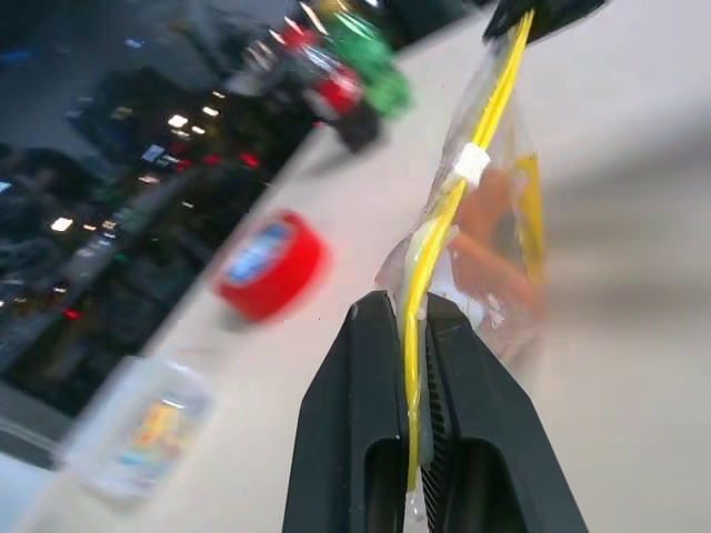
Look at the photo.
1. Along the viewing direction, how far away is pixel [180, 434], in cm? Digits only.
34.6
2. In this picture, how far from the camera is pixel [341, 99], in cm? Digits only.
48.5
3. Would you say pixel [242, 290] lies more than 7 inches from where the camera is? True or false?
true
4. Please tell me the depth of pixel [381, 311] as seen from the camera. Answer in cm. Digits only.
7.9
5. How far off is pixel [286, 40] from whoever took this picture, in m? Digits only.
0.476
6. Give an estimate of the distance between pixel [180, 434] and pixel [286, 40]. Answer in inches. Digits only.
16.0
